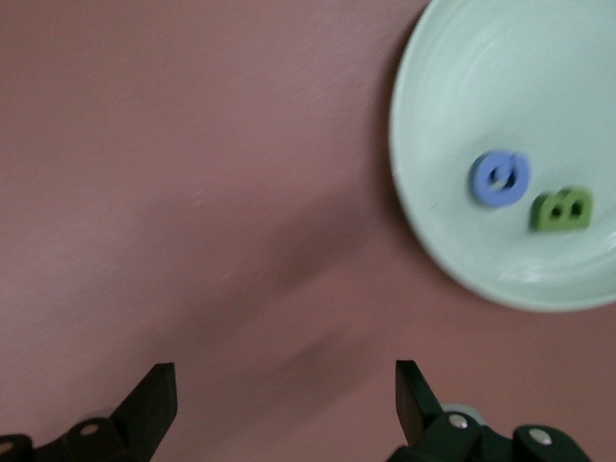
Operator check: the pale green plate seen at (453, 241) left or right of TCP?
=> right
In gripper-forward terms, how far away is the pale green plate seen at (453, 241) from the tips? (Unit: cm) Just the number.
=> 5.0
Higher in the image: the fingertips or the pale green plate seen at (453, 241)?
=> the pale green plate seen at (453, 241)
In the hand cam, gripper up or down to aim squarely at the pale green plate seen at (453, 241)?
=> up
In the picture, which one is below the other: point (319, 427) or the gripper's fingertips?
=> point (319, 427)
